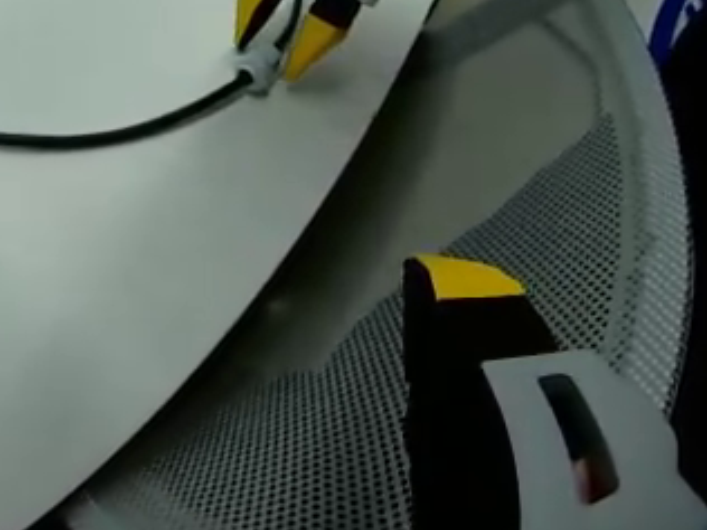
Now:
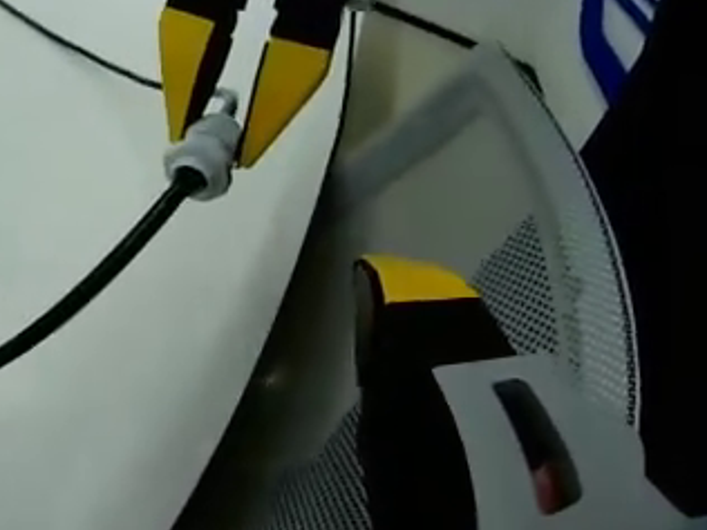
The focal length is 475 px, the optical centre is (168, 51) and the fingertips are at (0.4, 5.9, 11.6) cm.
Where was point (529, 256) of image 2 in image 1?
[605, 153]
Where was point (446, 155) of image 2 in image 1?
[531, 34]
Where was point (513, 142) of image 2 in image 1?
[599, 36]
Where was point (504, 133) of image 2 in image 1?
[591, 26]
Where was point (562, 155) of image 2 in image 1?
[644, 62]
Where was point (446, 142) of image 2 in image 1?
[531, 22]
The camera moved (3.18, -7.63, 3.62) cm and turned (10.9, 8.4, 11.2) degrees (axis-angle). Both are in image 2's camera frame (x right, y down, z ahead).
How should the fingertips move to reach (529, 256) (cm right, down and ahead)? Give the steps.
Same point in image 1: (605, 153)
Lens distortion: too large to triangulate
Depth ~ 17.0 cm
Right of the camera ~ 18.1 cm
Down from the camera ~ 10.3 cm
Offset = (right, down, depth) - fingertips = (18.1, 10.3, 17.0) - (0.4, 5.9, 11.6) = (17.7, 4.4, 5.4) cm
Between the fingers? no
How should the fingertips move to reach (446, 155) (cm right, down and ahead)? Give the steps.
Same point in image 1: (531, 34)
Lens distortion: too large to triangulate
Depth ~ 27.6 cm
Right of the camera ~ 18.8 cm
Down from the camera ~ 7.1 cm
Offset = (right, down, depth) - fingertips = (18.8, 7.1, 27.6) - (0.4, 5.9, 11.6) = (18.4, 1.2, 16.0) cm
Between the fingers? no
